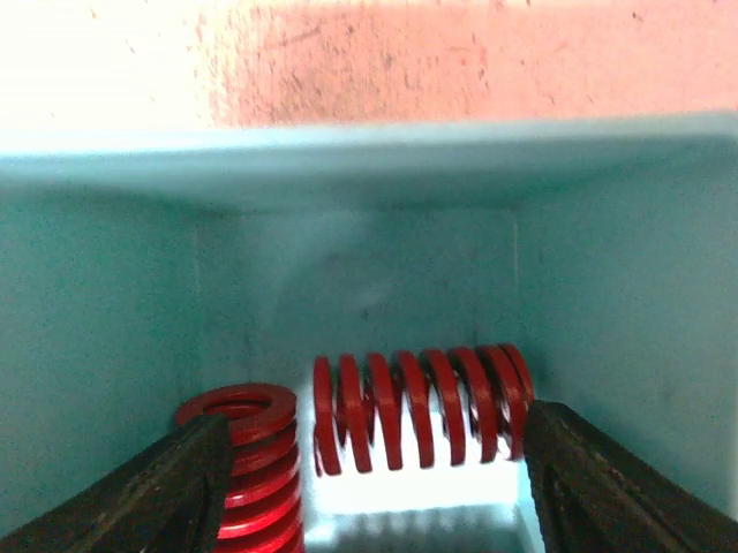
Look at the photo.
From the look of it, point column 444, row 467 is 13 cm from the camera.
From the look of it, the large red spring at column 421, row 406 is 10 cm from the camera.
From the look of it, point column 321, row 353 is 13 cm from the camera.
From the look of it, point column 128, row 98 is 12 cm from the camera.
From the look of it, point column 407, row 248 is 13 cm from the camera.
